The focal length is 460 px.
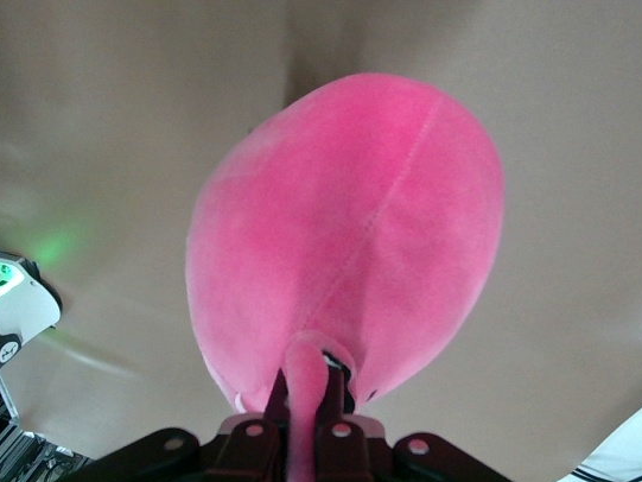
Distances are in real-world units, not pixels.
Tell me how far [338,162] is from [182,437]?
10.3 cm

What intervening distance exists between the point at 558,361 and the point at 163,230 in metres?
0.565

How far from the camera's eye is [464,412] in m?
0.712

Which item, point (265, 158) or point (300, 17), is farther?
point (300, 17)

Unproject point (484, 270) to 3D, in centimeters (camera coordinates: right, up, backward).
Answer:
(6.6, -1.2, -18.3)

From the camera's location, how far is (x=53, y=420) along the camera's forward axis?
121.8 cm

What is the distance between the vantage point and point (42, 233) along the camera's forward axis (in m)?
0.733

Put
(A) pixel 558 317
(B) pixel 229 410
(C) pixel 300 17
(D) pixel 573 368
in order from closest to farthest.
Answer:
(C) pixel 300 17 → (A) pixel 558 317 → (D) pixel 573 368 → (B) pixel 229 410

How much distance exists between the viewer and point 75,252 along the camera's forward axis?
74.0 cm

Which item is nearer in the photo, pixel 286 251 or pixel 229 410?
pixel 286 251

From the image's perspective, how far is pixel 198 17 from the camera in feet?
1.504

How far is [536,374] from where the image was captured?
617 millimetres

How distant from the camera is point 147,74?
20.24 inches

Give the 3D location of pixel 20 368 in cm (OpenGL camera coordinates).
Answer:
(-68.9, -29.4, -107.4)

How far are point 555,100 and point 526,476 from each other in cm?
66.6

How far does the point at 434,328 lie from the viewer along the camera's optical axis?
168 mm

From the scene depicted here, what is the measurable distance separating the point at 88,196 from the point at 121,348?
14.24 inches

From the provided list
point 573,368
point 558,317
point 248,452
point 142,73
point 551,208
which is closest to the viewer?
point 248,452

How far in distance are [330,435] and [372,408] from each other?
70.7cm

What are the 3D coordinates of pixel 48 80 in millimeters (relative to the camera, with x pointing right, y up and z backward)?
(-324, 191, -556)

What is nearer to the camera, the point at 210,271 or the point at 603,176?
the point at 210,271

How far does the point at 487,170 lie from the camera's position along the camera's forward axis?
19.1 centimetres

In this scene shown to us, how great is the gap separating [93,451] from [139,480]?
4.708 ft
